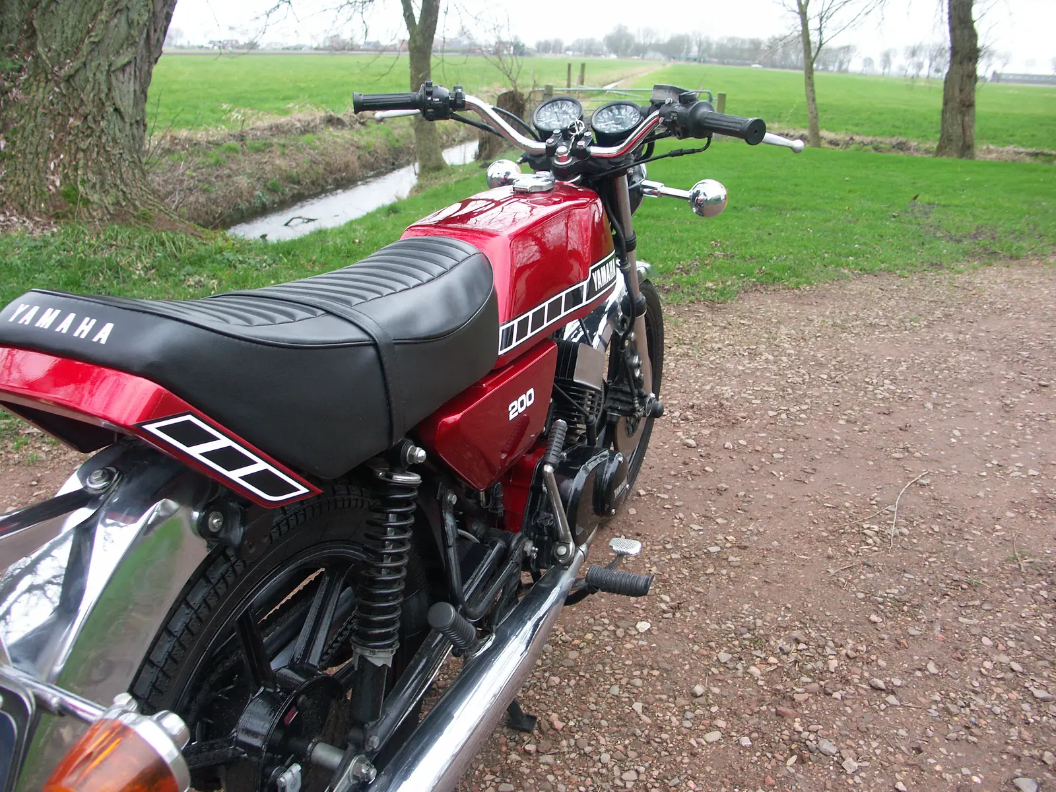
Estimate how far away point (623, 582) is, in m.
1.337
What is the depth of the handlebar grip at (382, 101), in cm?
152.9
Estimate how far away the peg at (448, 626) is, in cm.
111.4
